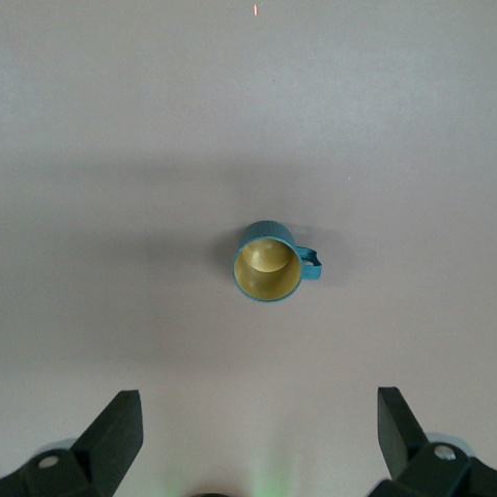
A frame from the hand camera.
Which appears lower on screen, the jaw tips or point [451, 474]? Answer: In the 2D image, point [451, 474] appears lower than the jaw tips.
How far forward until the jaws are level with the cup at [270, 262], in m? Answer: 0.386 m from the fingertips.
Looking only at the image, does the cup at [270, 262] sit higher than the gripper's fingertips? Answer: Yes.
